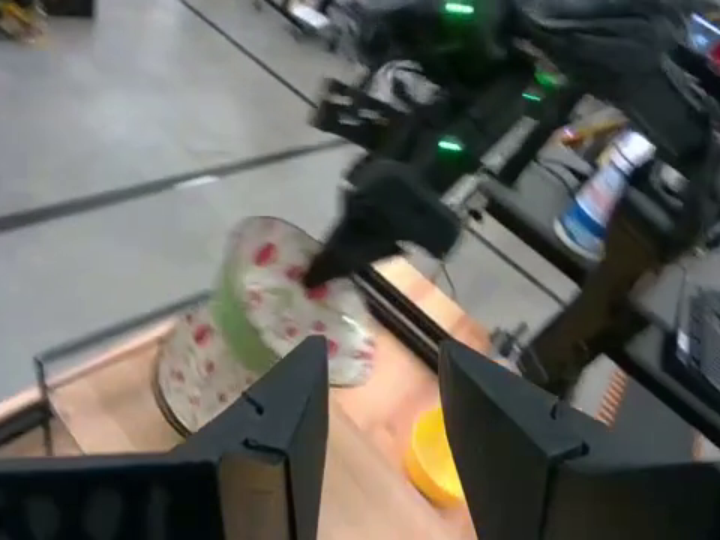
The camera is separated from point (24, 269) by 151 centimeters.
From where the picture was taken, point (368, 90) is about 30 centimeters away.
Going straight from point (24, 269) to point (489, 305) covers 205 centimeters.
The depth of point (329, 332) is 34 centimeters.
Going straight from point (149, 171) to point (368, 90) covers 205 centimeters.
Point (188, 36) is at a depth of 327 centimeters.
